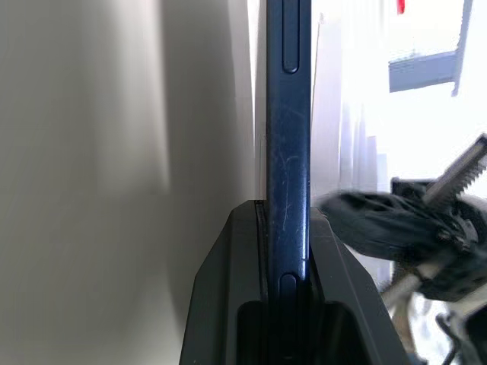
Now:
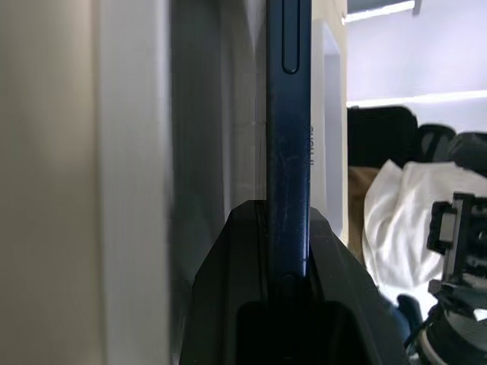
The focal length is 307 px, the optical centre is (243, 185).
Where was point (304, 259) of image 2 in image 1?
on the gripper
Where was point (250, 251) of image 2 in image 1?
on the gripper
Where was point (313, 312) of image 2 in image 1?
on the gripper
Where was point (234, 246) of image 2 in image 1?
on the gripper
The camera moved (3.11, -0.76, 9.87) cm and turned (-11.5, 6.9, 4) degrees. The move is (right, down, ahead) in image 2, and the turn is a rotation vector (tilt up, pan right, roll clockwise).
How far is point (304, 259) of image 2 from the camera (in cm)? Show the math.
Same point in image 1: it moves with the camera, so can't triangulate
Estimated depth ≈ 6.2 cm
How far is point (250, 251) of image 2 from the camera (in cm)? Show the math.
Same point in image 1: it moves with the camera, so can't triangulate
Estimated depth ≈ 6.8 cm
